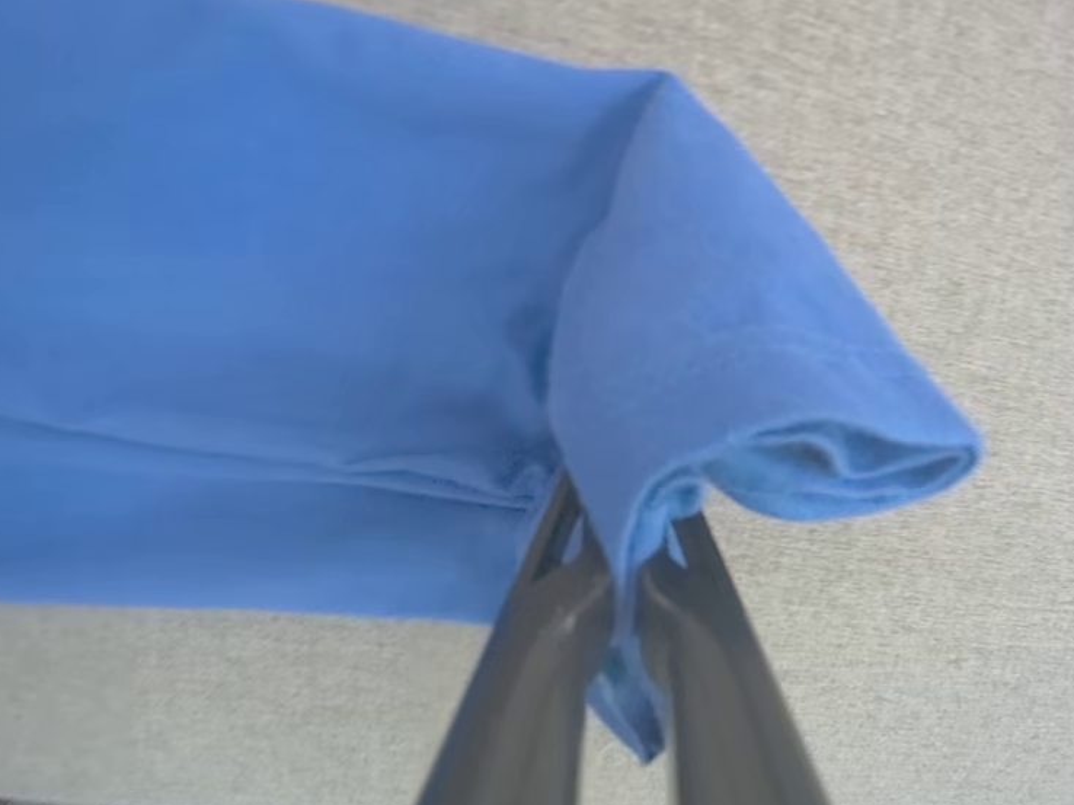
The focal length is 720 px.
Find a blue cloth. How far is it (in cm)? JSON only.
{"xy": [184, 270], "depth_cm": 15.1}
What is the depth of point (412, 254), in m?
0.16
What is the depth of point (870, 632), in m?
0.21
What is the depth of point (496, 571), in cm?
17.4
